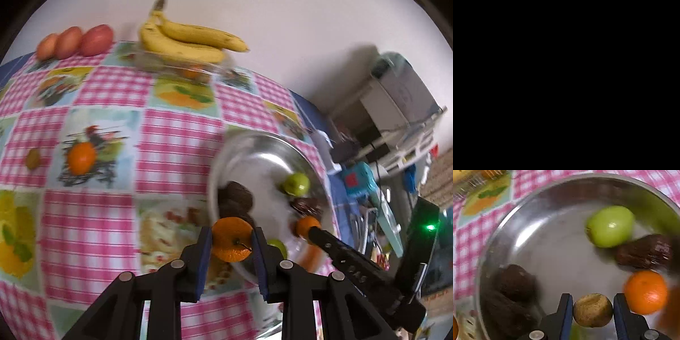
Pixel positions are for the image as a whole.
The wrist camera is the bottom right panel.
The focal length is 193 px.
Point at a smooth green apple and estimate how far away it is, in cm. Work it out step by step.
Position in the image: (610, 226)
Edges: (588, 237), (634, 215)
Span in pixels = √((634 − 588)² + (237 − 215)²) = 51 px
Actual span ≈ 5.1 cm
Distance from the camera = focal length × actual span ÷ span in pixels = 193 × 5.1 ÷ 51 = 19.3 cm
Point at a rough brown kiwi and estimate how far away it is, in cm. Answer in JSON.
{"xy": [593, 310], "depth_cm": 11.6}
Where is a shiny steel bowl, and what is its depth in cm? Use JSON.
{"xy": [516, 228], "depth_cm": 22.2}
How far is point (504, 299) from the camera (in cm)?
16.6
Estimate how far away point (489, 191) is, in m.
0.298
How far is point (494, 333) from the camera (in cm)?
16.3
